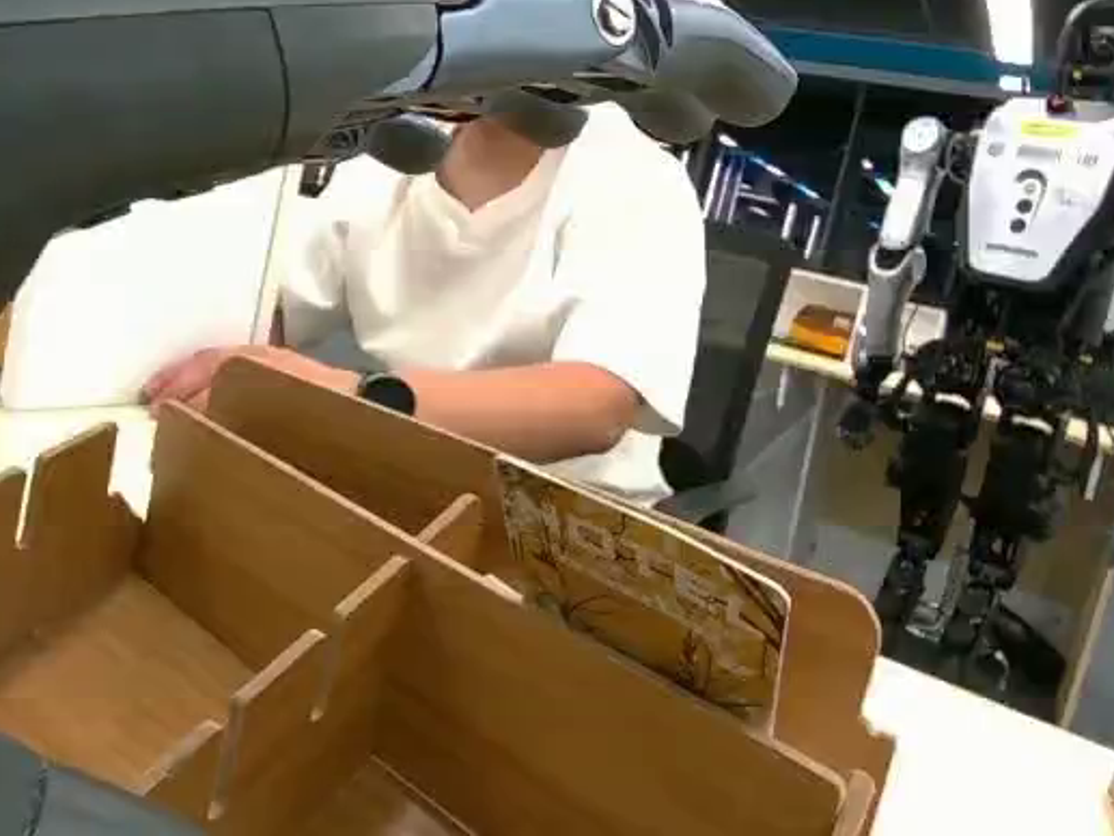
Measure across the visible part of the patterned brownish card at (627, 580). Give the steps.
Real span ≈ 5.4 cm
Endpoints: (504, 513), (778, 662)
Apparent span = √((778 − 504)² + (662 − 513)²) = 312 px
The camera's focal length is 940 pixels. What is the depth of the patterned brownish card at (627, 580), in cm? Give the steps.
Distance from the camera = focal length × real span / apparent span = 940 × 5.4 / 312 = 16.3 cm
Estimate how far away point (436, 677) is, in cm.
20.6
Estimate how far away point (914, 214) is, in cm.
205.6
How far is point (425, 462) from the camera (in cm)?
23.9
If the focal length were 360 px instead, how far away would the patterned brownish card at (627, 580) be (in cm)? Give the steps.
Distance from the camera = focal length × real span / apparent span = 360 × 5.4 / 312 = 6.2 cm
